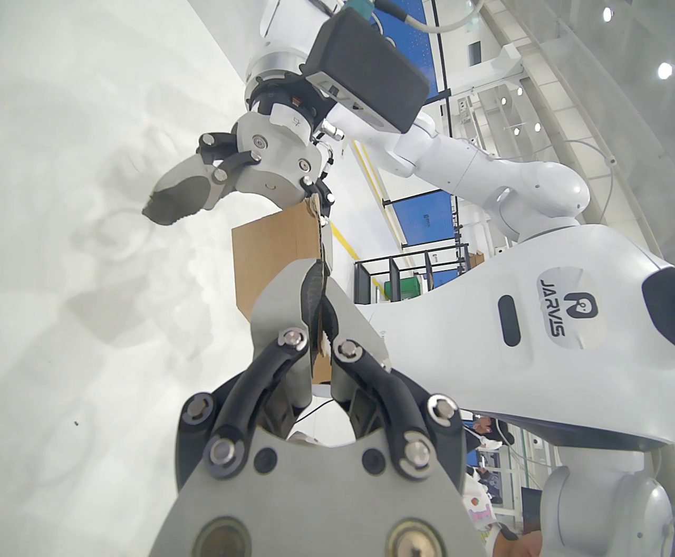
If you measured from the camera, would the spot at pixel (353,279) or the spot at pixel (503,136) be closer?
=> The spot at pixel (353,279)
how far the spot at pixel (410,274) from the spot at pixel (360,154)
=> 174 centimeters
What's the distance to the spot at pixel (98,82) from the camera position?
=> 26 centimeters
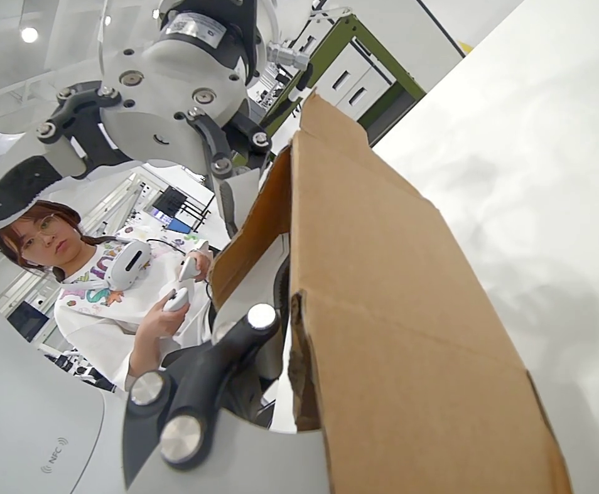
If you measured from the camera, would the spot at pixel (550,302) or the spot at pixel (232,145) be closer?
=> The spot at pixel (232,145)
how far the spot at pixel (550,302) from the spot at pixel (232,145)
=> 23 centimeters
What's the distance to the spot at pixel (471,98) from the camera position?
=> 36 centimeters
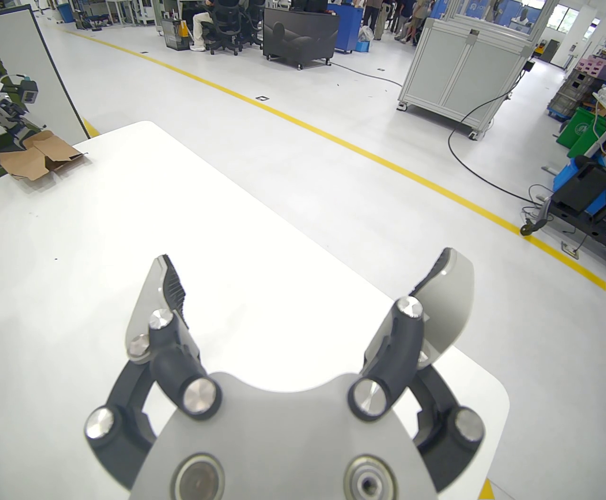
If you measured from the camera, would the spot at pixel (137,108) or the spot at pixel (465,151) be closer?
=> The spot at pixel (137,108)
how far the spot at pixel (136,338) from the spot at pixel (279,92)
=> 269 centimeters
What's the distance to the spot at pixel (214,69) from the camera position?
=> 240 centimeters
